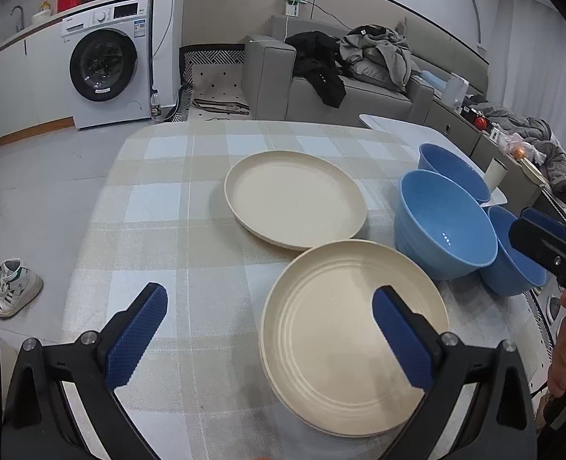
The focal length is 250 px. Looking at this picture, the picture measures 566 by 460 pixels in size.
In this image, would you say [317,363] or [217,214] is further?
[217,214]

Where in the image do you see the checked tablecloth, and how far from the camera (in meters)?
(149, 219), 0.329 meters

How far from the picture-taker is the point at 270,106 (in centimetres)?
178.6

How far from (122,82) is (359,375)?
2.232 m

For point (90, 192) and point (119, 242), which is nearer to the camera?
point (119, 242)

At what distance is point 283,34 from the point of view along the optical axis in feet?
6.302

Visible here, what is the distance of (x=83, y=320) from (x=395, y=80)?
2697 millimetres

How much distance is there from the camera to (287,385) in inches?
8.50

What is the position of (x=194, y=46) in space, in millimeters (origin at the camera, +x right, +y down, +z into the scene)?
(-937, -1981, 1977)

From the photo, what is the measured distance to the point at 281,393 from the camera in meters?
0.194

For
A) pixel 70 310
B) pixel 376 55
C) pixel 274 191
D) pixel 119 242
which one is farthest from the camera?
pixel 376 55

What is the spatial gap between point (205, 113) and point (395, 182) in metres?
1.925

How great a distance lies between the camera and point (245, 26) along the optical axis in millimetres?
1899

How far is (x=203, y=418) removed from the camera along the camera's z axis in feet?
0.581

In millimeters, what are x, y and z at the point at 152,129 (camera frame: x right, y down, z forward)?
(-328, -250, 517)

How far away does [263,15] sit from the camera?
1822 millimetres

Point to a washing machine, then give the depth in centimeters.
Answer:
[111,62], 126.2 centimeters

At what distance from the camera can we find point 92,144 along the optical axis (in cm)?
148.4

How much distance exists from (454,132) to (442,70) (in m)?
1.817

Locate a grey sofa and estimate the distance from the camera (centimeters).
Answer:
(371, 101), 190.6 centimeters
